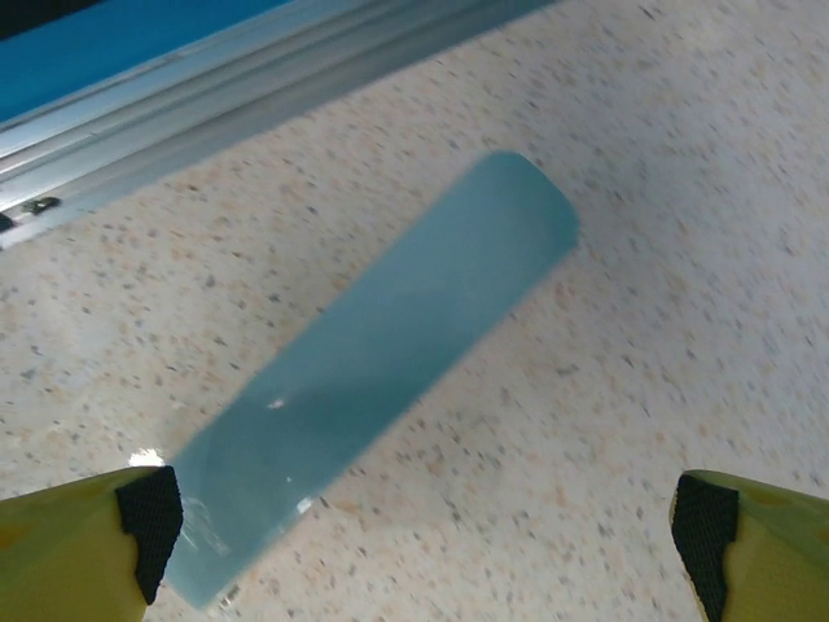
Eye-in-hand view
In the left-right direction, how far is the pencil case seen at (x=376, y=389) from the fingers in centimeters? -> 1.6 cm left
By how much should the gripper move forward to bring its tips level with the pencil case seen at (x=376, y=389) in centimeters? -> 7.9 cm
